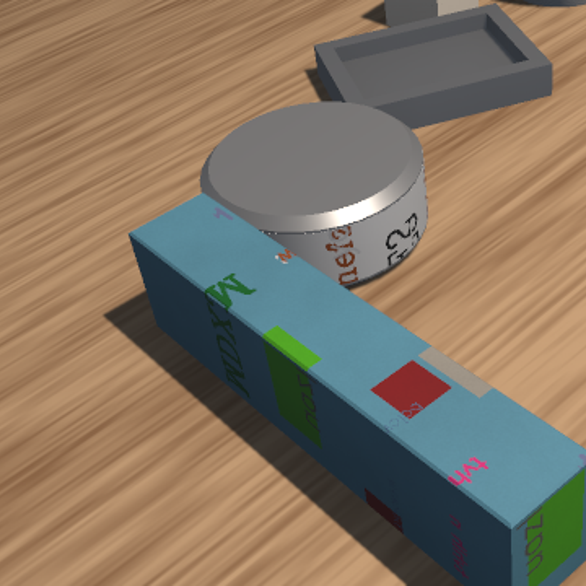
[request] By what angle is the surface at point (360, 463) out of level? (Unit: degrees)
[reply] 90°.
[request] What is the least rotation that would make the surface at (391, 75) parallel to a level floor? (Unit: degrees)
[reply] 0°.
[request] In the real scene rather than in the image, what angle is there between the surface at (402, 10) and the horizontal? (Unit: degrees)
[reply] 90°.
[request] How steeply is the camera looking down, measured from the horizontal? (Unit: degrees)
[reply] 40°.
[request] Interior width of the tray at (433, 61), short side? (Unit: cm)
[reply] 5 centimeters.
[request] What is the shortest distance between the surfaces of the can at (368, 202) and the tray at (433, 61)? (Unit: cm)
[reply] 2 centimeters.
